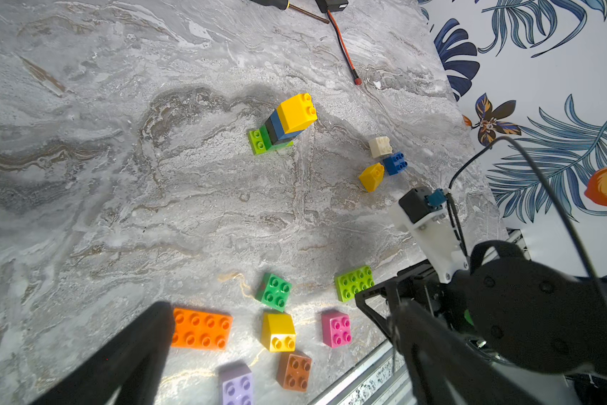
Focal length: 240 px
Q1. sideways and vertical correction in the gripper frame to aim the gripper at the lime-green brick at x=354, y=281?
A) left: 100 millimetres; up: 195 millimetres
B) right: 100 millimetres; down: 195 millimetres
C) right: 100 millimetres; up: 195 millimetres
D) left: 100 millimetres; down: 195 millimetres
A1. B

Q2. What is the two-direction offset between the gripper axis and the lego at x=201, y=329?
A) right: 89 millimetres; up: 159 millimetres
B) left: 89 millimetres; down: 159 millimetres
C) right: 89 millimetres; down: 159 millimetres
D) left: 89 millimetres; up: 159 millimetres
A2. B

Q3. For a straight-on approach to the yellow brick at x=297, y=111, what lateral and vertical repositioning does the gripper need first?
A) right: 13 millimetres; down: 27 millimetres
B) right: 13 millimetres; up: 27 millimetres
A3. B

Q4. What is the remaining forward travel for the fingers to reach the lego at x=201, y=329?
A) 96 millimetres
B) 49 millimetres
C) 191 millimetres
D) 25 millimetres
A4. A

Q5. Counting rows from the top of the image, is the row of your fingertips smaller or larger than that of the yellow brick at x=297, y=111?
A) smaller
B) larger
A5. B

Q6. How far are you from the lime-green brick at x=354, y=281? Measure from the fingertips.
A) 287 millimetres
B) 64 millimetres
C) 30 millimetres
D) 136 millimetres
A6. A

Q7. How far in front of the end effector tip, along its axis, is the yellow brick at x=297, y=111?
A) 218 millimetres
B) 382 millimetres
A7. A

